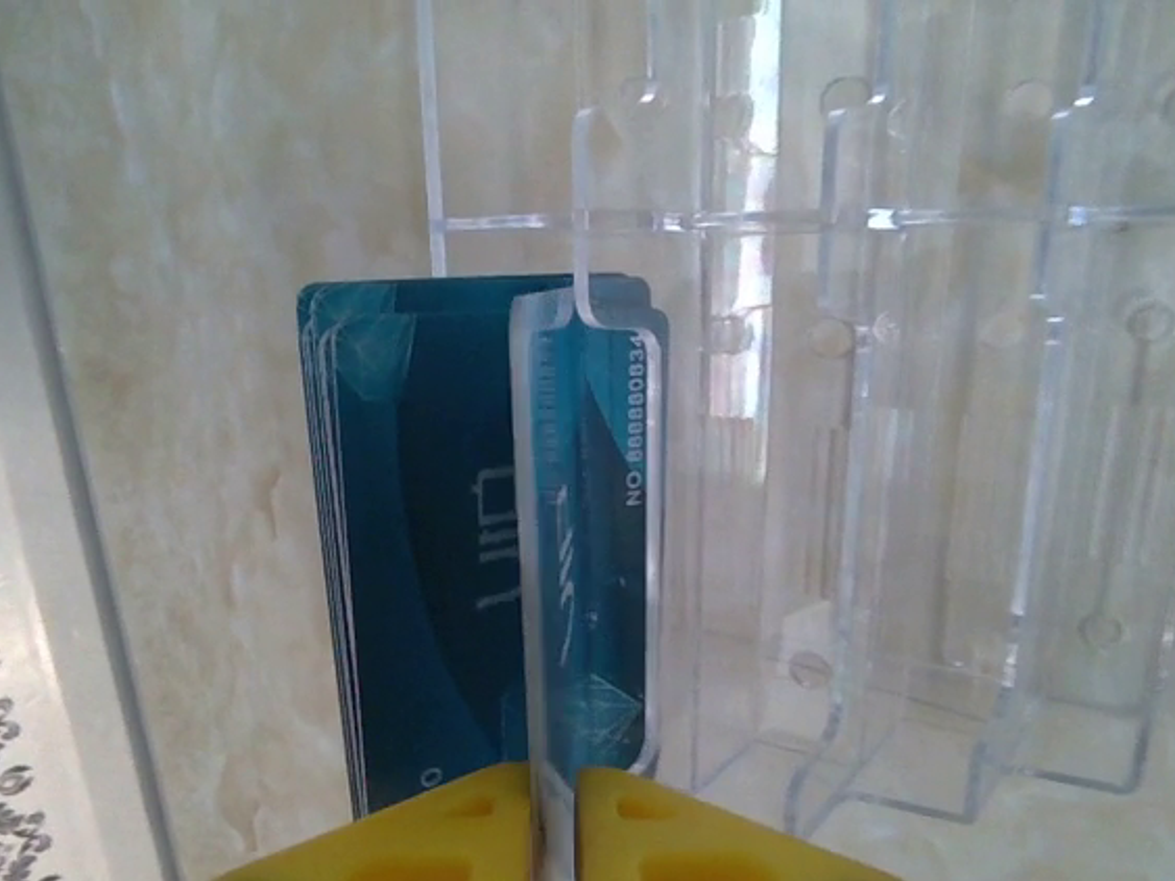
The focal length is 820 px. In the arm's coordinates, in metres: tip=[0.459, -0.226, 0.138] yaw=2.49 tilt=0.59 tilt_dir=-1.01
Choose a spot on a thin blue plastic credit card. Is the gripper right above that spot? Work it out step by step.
Thin blue plastic credit card: at (545, 543)
Spot straight below the gripper: (829, 544)
Gap right in the image ≈ -0.014 m
Gap up in the image ≈ 0.023 m
Image right, in the arm's axes = (cos(yaw), sin(yaw)) = (cos(2.49), sin(2.49)) = (-0.795, 0.606)
Image up, in the arm's axes = (-sin(yaw), cos(yaw)) = (-0.606, -0.795)
Move = gap right × image right + gap up × image up = -0.014 × (-0.795, 0.606) + 0.023 × (-0.606, -0.795) = (-0.003, -0.027) m
New position = tip + move = (0.459, -0.226) + (-0.003, -0.027) = (0.456, -0.253) m
Distance to move = √((-0.003)² + (-0.027)²) = 0.027 m
Lined up (within 0.02 m)? 0.027 ≥ 0.02, so no
